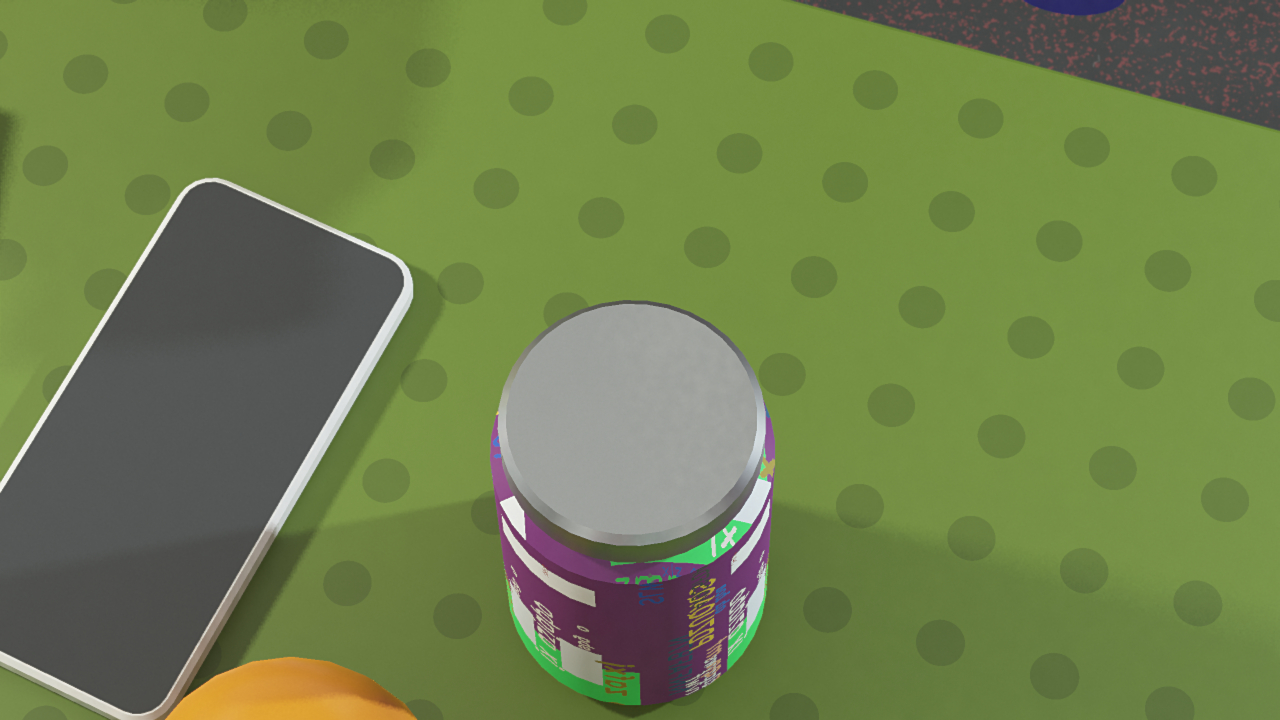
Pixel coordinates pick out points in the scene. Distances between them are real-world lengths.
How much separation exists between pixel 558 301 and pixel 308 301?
69 millimetres

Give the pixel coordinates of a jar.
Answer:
(634, 500)

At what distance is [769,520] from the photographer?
818 mm

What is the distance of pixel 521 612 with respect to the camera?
2.778 ft

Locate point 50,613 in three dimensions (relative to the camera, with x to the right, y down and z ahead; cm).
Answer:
(-15.6, 6.7, 87.3)

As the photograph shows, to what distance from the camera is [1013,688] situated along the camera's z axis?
870mm

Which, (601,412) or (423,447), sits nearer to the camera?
(601,412)

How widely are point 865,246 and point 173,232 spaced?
7.60 inches

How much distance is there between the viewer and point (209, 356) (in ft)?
2.964

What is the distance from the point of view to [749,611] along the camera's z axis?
0.846m

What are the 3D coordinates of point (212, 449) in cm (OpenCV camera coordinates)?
(-11.5, 2.4, 89.2)

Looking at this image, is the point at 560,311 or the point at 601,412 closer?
the point at 601,412

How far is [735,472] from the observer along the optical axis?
0.772 metres

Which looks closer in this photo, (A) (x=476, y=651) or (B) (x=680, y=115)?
(A) (x=476, y=651)

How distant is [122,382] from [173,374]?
1.4 centimetres

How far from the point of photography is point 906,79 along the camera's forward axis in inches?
37.27

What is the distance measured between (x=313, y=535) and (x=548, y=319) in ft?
0.294

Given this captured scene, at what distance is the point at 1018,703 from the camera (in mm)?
868
